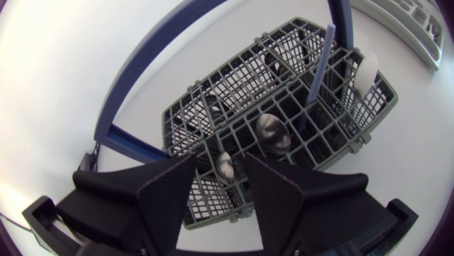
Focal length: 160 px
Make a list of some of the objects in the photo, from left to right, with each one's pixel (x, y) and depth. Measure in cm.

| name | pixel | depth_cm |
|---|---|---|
| metal spoon | [225, 169] | 11.6 |
| metal spoon | [272, 134] | 9.9 |
| light purple plastic utensil | [315, 87] | 9.4 |

